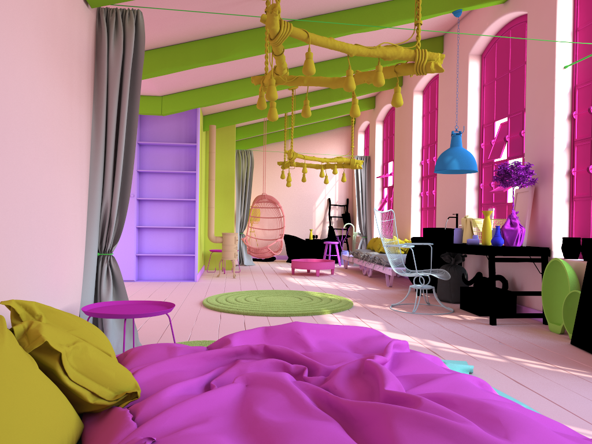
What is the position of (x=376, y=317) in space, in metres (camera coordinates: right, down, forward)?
(0.89, 0.99, 5.66)

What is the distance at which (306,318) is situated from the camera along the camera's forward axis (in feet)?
18.2

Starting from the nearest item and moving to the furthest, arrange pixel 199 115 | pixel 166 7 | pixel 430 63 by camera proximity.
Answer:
pixel 430 63
pixel 166 7
pixel 199 115

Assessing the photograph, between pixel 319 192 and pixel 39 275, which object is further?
pixel 319 192

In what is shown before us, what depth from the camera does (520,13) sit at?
6321 mm

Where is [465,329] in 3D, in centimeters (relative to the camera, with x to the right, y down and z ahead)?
(167, 101, 507)

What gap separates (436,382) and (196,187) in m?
7.16

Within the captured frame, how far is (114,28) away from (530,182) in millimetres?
4395

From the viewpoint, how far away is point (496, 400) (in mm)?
1941

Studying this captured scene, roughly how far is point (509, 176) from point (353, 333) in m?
3.58

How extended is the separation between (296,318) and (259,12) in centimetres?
333

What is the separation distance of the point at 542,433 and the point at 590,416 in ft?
4.78

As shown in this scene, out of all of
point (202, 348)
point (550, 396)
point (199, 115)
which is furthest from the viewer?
point (199, 115)

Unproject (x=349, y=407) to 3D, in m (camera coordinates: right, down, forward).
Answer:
(0.18, 0.60, 1.72)

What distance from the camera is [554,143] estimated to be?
5.44m

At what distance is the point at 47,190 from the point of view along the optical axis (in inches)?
123

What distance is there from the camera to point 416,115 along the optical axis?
977 cm

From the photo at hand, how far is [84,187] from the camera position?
154 inches

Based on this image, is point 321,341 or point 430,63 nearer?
point 321,341

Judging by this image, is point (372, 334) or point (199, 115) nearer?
point (372, 334)

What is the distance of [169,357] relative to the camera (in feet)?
8.03

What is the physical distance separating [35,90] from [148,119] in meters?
6.07

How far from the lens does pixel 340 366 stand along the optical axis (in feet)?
7.32
